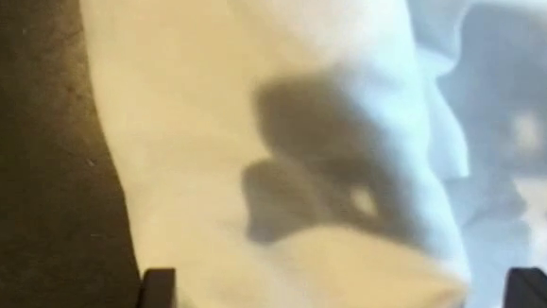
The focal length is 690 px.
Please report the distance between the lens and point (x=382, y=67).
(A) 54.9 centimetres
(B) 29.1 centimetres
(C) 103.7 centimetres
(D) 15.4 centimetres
(D)

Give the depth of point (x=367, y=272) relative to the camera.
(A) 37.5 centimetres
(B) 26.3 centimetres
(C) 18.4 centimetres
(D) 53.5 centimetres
(C)

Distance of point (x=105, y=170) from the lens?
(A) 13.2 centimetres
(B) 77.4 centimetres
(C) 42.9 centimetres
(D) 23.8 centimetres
(D)

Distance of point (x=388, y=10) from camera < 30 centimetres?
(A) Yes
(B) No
(A)

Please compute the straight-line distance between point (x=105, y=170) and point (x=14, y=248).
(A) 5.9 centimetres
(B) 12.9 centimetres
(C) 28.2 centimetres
(A)

